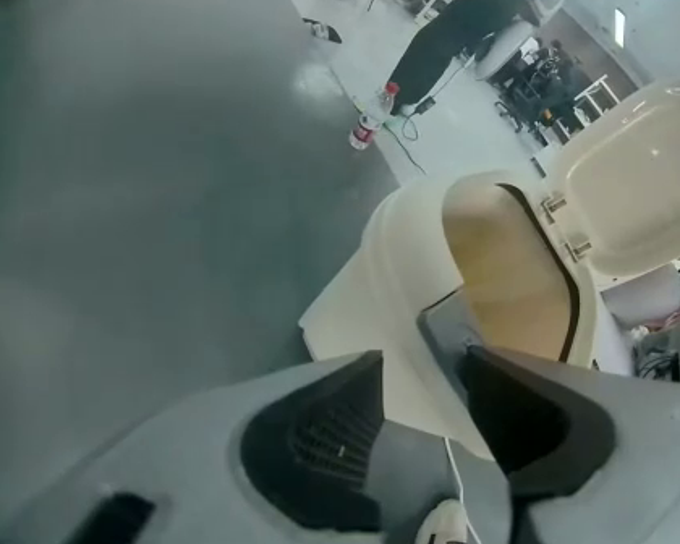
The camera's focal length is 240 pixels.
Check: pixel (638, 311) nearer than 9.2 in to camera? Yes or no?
no
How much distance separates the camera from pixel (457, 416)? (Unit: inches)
About 4.7 in.
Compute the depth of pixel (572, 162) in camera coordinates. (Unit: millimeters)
Its depth is about 189 mm.
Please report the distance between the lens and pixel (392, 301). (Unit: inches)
5.3 in.
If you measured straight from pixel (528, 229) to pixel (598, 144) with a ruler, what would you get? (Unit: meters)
Approximately 0.146 m.
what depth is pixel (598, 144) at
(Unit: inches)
Approximately 6.2 in.
